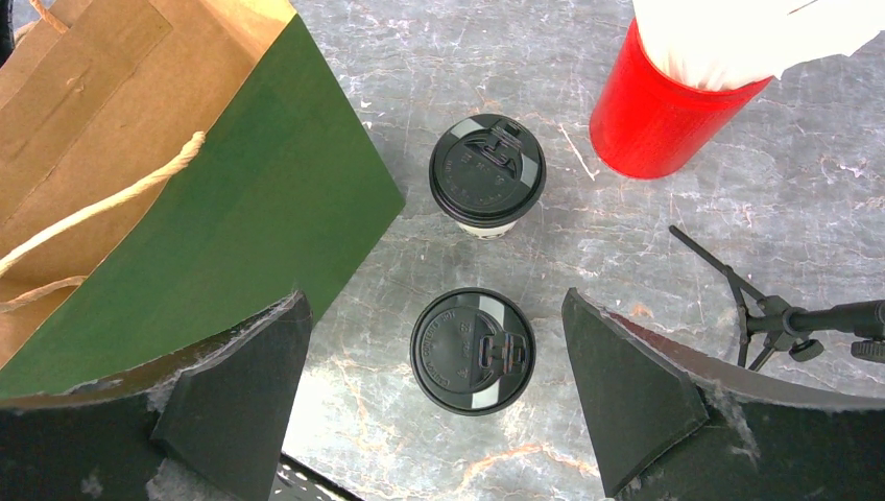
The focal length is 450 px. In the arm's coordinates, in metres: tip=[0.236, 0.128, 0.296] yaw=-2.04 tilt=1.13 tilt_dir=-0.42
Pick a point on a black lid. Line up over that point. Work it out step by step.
Black lid: pixel (471, 334)
Where the gripper would land: (463, 334)
Gap right in the picture ≈ 0.005 m
Gap up in the picture ≈ 0.000 m
Picture right, in the arm's axes = (cos(yaw), sin(yaw)) = (cos(-2.04), sin(-2.04)) = (-0.452, -0.892)
Picture up, in the arm's axes = (-sin(yaw), cos(yaw)) = (0.892, -0.452)
Move = gap right × picture right + gap up × picture up = 0.005 × (-0.452, -0.892) + 0.000 × (0.892, -0.452) = (-0.002, -0.004) m
Target = tip + move = (0.236, 0.128) + (-0.002, -0.004) = (0.234, 0.124) m
Length of the move = √((-0.002)² + (-0.004)²) = 0.004 m
Already lined up (within 0.02 m)? 0.004 < 0.02, so yes
